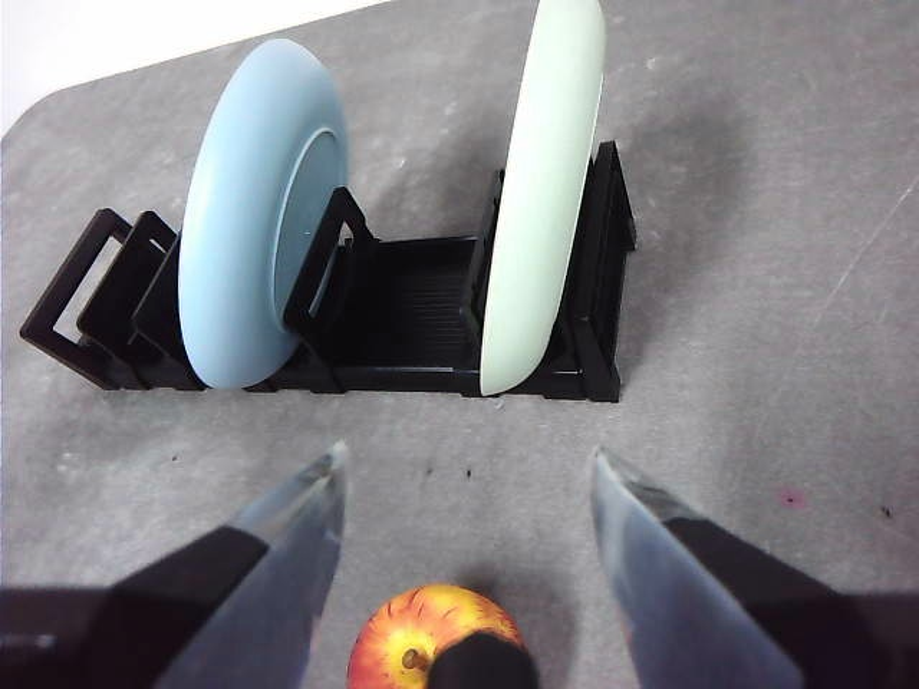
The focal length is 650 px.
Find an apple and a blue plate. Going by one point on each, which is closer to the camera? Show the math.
Apple: pixel (428, 617), depth ≈ 25.9 cm
Blue plate: pixel (273, 157), depth ≈ 30.2 cm
Comparison: 25.9 < 30.2
Answer: apple
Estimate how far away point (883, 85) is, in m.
0.403
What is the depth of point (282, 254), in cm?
33.7
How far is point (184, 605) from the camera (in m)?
0.069
